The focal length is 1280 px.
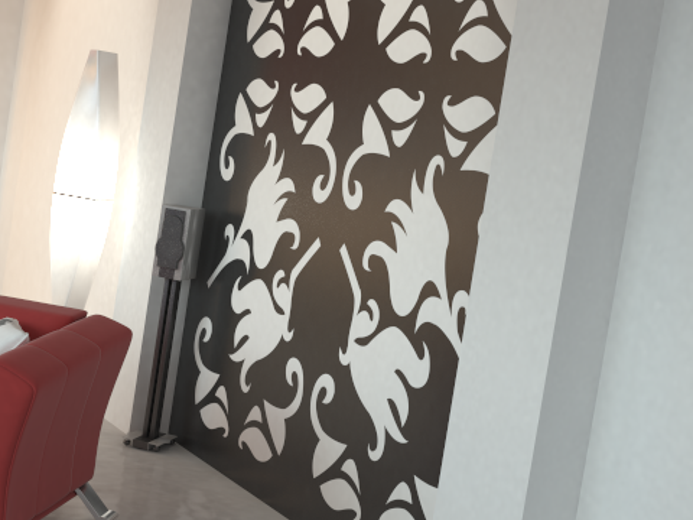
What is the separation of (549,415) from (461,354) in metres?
0.40

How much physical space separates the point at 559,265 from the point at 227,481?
2411 millimetres

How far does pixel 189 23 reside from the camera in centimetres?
586

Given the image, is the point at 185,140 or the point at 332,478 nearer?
the point at 332,478

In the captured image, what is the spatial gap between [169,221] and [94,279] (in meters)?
1.56

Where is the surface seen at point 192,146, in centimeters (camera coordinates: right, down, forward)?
(-72, -53, 596)

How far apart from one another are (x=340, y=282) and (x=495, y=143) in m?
1.24

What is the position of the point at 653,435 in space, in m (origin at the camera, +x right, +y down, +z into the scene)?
(0.83, 0.47, 3.48)

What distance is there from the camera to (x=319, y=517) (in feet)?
16.0

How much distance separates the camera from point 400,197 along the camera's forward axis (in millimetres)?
4615

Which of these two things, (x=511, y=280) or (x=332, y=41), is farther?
(x=332, y=41)

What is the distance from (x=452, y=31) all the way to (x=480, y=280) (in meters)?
1.03

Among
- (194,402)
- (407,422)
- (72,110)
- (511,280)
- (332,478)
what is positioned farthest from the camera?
(72,110)

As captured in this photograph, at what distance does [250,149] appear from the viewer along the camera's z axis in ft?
18.5

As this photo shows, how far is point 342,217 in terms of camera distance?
4.94 meters

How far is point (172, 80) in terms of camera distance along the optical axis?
5.95 meters

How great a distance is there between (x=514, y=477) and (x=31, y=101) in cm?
565

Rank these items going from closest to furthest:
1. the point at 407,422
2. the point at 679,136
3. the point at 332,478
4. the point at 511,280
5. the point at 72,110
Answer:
1. the point at 679,136
2. the point at 511,280
3. the point at 407,422
4. the point at 332,478
5. the point at 72,110

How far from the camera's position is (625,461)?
3.56 meters

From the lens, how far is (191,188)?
5986mm

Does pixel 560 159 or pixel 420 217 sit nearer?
pixel 560 159

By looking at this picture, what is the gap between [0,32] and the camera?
28.5 ft

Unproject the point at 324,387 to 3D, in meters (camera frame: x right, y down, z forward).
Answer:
(-0.09, 0.49, 4.94)
